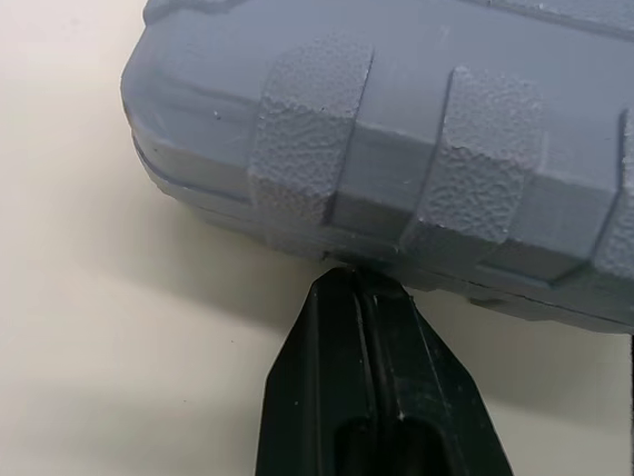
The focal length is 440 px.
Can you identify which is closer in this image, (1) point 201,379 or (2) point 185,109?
(2) point 185,109

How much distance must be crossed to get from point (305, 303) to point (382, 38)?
4.5cm

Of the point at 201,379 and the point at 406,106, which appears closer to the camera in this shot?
the point at 406,106

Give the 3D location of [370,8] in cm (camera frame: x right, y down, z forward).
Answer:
(0.8, -3.3, 6.2)

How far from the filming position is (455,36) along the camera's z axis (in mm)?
61

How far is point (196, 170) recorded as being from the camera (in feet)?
0.215

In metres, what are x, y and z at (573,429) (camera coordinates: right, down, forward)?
(0.054, 0.041, 0.093)

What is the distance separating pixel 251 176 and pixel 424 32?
3.1cm

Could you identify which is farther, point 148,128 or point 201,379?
point 201,379

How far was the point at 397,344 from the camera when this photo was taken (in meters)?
0.065

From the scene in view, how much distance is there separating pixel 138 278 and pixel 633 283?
89mm

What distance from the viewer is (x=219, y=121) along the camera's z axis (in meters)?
0.060

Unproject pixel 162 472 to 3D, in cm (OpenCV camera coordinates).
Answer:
(-3.0, 4.6, 8.5)

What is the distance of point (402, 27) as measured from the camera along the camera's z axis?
0.061m

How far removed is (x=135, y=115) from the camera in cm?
6.3

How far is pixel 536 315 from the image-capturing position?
81 mm

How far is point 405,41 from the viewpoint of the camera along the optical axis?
0.198ft

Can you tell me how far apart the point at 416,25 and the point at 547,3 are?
20 mm

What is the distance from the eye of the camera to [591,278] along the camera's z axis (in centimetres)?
6.0

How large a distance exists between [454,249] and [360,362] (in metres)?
0.021

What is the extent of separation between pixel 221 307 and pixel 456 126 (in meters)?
0.062
